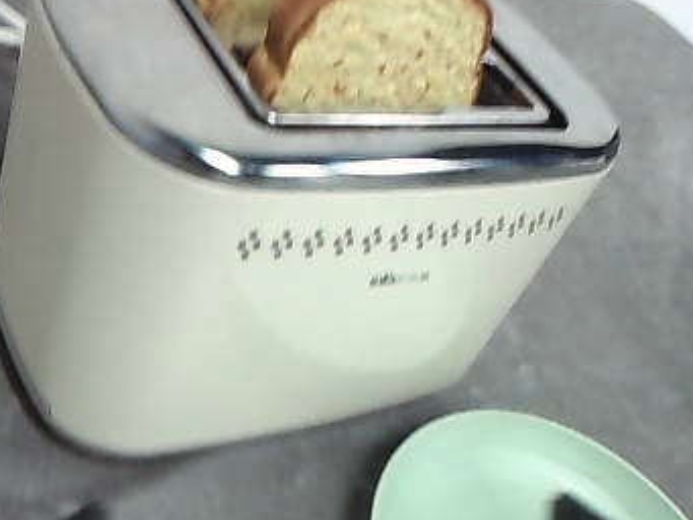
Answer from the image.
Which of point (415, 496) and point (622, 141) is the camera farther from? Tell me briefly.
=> That would be point (622, 141).
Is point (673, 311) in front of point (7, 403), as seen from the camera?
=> no
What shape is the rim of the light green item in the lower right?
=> rounded, curved
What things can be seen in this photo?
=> a toaster, bread, a green dish, a grey surface
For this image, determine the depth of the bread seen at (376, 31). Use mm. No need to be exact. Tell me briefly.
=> 357 mm or so.
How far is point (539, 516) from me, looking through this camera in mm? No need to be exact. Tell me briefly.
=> The depth is 480 mm.
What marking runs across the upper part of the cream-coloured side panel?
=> a row of small dark slots or marks
